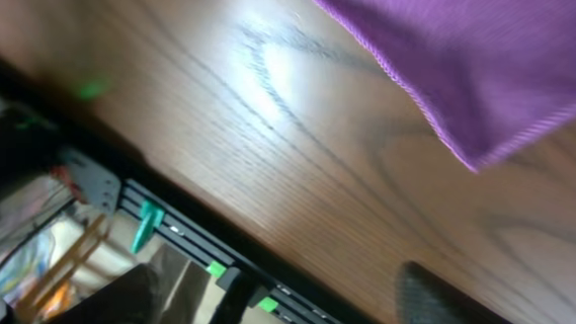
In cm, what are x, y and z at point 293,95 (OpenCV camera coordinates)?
(0.3, -4.5, 22.5)

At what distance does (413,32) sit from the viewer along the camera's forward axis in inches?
7.17

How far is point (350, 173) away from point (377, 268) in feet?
0.324

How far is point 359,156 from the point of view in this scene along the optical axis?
233 mm

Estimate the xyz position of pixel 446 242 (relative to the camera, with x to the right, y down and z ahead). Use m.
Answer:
(0.118, 0.060, 0.247)

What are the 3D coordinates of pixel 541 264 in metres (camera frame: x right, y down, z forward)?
(0.174, 0.071, 0.232)

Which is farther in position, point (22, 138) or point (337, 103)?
point (22, 138)

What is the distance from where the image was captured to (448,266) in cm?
25.8

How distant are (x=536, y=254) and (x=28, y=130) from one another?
1.379 ft

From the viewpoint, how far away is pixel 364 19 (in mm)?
184

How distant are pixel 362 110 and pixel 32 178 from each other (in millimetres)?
287

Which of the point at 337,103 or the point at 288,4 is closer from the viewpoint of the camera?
the point at 288,4

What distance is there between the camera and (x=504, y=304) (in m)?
0.260

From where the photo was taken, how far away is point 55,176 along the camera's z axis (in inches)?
12.05

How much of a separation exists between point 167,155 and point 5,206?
133 mm

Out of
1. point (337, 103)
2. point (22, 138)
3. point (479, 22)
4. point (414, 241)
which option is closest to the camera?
point (479, 22)

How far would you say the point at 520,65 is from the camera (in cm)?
17.3

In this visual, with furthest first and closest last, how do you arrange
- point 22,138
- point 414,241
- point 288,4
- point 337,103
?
point 22,138, point 414,241, point 337,103, point 288,4

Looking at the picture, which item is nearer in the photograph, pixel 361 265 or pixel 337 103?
pixel 337 103

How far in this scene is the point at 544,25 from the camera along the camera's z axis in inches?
6.44

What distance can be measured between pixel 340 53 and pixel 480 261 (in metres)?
0.184

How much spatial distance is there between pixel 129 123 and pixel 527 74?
11.46 inches

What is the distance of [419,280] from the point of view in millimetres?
84
